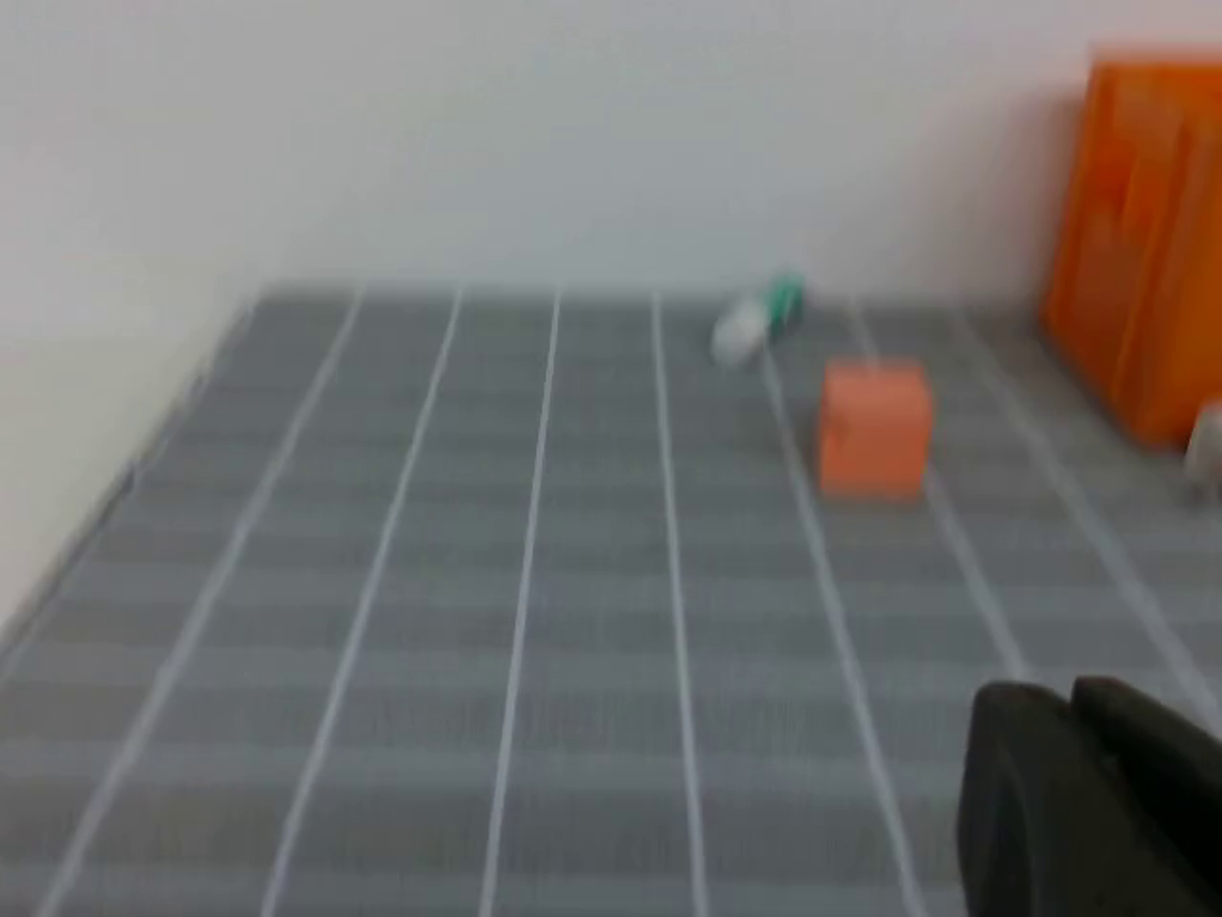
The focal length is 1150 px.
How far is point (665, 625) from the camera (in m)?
0.373
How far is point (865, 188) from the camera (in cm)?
58.4
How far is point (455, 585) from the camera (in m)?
0.392
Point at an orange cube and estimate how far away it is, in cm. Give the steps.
Location: (877, 428)
Endpoints: (818, 428), (931, 431)
Size in the image = √((931 − 818)² + (431 − 428)²) = 113 px
Real size ≈ 4.1 cm
Depth = focal length × real size / size in the image = 1150 × 4.1 / 113 = 41.7 cm
